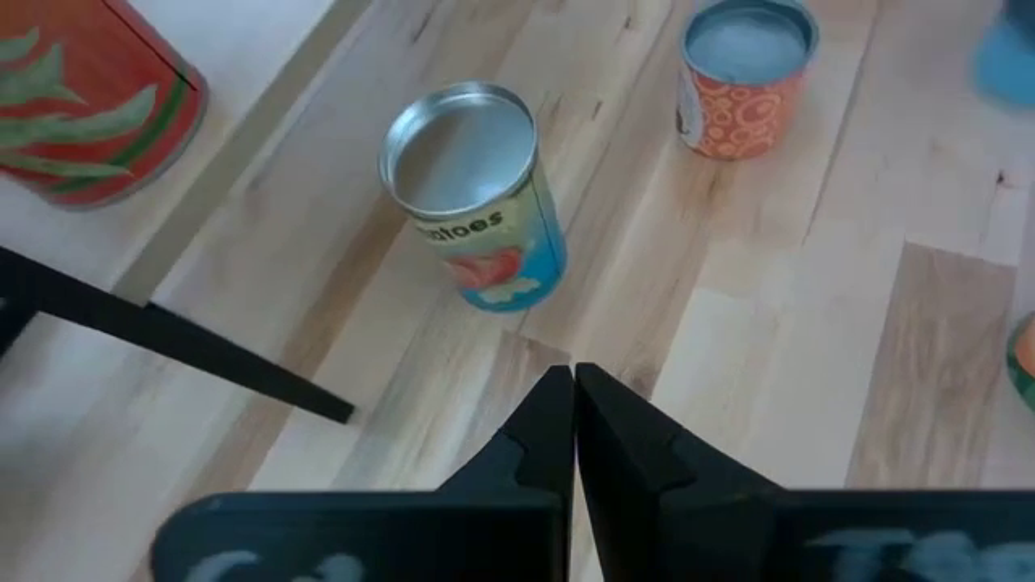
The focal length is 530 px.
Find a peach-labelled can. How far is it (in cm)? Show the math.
Pixel: (749, 37)
Edges: (679, 74), (801, 82)
Span in the image = sqrt((801 - 679)^2 + (82 - 74)^2) = 122 px
Real span ≈ 5.8 cm
Distance from the camera = focal length * real span / span in the image = 530 * 5.8 / 122 = 25.2 cm
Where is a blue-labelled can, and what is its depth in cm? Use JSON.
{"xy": [461, 168], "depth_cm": 20.9}
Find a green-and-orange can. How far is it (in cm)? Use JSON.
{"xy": [102, 91], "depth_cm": 15.5}
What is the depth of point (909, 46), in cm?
30.4
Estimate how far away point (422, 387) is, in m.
0.281
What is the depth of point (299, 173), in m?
0.363
